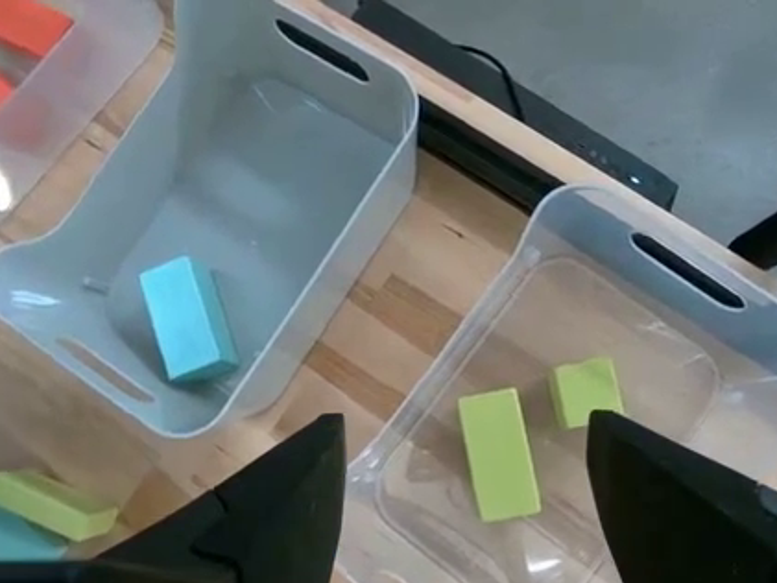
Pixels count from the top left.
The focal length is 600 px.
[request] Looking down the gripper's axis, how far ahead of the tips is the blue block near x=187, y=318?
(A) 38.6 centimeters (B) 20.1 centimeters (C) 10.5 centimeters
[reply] (B) 20.1 centimeters
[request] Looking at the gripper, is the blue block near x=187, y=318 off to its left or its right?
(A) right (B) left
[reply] (B) left
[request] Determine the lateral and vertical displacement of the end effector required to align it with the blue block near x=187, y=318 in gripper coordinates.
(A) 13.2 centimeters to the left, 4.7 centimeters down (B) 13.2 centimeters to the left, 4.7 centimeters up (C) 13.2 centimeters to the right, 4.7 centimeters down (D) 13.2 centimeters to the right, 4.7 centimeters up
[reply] (A) 13.2 centimeters to the left, 4.7 centimeters down
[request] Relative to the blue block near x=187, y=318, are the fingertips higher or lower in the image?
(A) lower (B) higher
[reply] (A) lower
